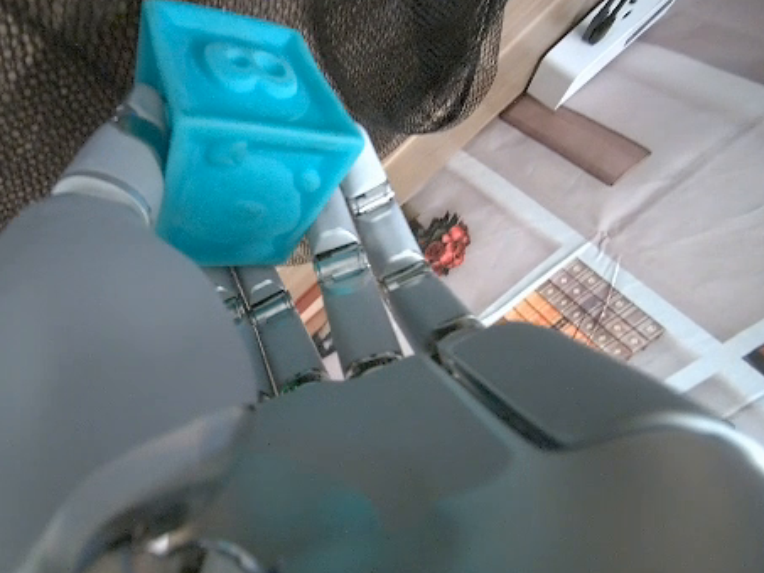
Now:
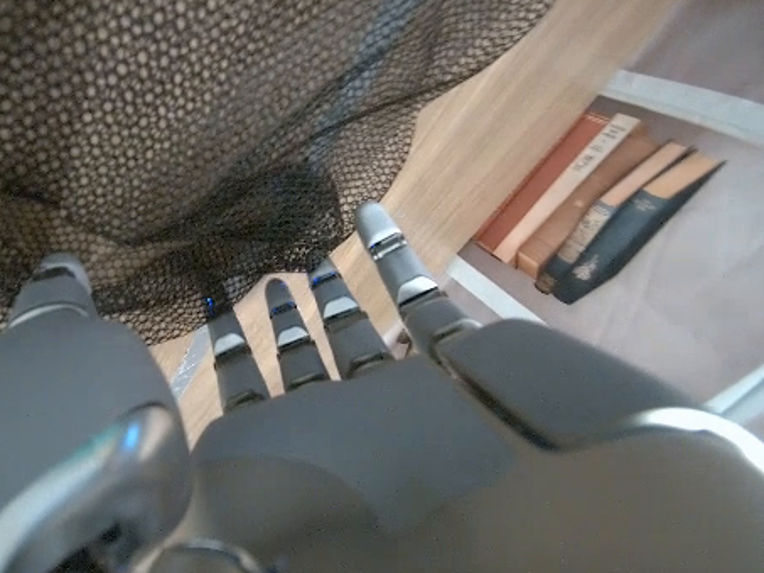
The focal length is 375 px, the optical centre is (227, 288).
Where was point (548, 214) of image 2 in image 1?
[317, 311]
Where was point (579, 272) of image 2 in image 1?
[324, 345]
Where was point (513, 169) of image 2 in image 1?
[303, 285]
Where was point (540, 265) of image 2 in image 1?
[309, 337]
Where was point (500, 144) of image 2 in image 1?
[296, 277]
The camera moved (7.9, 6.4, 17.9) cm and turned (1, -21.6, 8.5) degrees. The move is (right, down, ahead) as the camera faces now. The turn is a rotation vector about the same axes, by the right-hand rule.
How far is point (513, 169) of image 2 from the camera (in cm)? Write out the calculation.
In image 1: (303, 285)
Lens distortion: small, but non-square pixels can throw off triangulation
Depth by eye ≈ 31.3 cm
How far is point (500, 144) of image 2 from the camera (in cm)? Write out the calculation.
In image 1: (296, 277)
Lens distortion: small, but non-square pixels can throw off triangulation
Depth by eye ≈ 27.5 cm
